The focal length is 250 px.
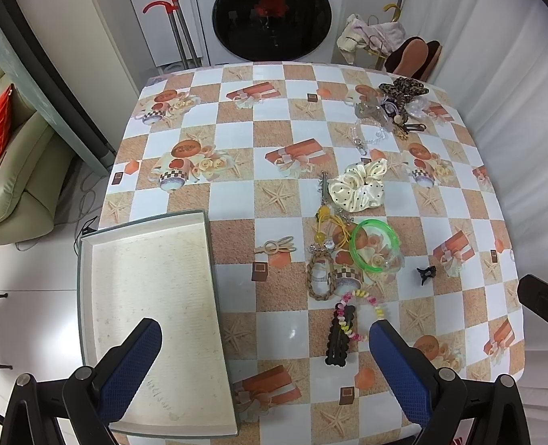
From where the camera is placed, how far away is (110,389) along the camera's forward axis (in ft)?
0.182

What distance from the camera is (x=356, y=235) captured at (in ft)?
1.114

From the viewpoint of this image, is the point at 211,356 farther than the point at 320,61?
No

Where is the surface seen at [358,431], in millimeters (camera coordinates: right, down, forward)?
(118, 273, 227)

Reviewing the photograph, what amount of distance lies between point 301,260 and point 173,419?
28.2cm

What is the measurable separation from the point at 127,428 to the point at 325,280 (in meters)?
0.347

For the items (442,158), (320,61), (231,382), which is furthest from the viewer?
(320,61)

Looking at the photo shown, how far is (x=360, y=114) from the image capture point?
0.430 metres

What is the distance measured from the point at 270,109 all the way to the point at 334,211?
22.8cm

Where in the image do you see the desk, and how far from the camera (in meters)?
(197, 135), 0.406 meters

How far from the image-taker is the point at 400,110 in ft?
1.385

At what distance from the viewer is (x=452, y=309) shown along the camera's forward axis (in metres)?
0.297

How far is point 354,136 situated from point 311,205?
16.8cm

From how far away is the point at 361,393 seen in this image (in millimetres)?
253

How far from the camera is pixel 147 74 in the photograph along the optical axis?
843mm

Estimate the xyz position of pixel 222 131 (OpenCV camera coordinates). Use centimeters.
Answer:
(-8.9, -16.2, 40.9)

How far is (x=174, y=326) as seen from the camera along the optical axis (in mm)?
282

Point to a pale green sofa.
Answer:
[8,176]

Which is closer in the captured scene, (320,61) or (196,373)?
(196,373)
